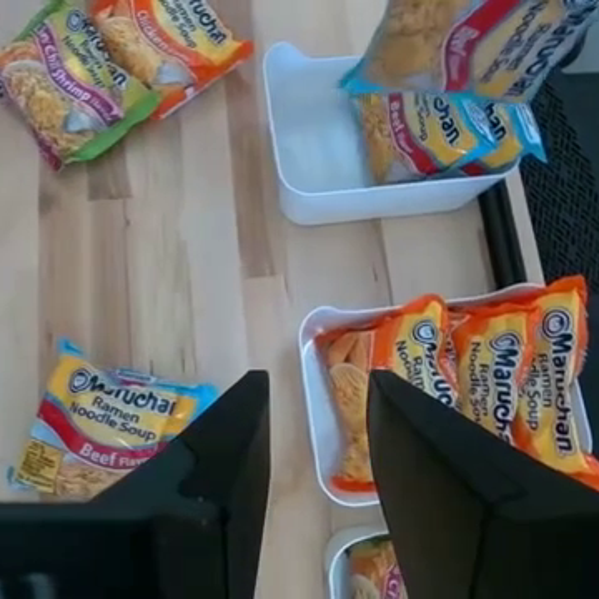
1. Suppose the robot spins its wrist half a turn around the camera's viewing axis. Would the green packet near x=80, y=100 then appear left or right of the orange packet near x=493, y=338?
right
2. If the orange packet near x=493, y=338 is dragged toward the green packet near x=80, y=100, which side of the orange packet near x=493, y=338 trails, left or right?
right
